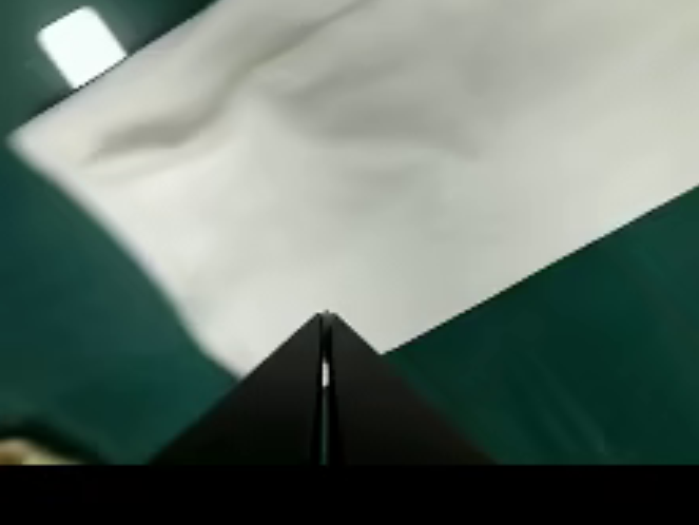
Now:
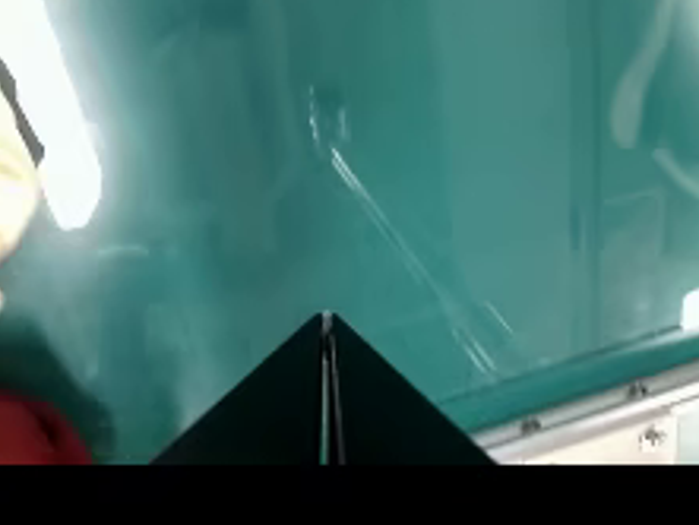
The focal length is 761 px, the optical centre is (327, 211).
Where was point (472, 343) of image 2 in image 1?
out of view
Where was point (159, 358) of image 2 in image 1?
out of view
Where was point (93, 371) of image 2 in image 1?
out of view
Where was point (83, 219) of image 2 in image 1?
out of view
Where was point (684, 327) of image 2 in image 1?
out of view
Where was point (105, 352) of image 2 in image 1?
out of view
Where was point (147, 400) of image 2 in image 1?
out of view
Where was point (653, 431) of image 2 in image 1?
out of view
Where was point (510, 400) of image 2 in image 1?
out of view
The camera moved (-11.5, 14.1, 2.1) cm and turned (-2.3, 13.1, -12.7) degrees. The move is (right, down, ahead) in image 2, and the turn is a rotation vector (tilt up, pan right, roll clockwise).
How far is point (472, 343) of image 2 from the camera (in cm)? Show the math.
In image 1: out of view, so can't triangulate
Estimated depth ≈ 42.1 cm
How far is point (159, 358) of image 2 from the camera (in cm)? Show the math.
In image 1: out of view, so can't triangulate
Estimated depth ≈ 37.9 cm
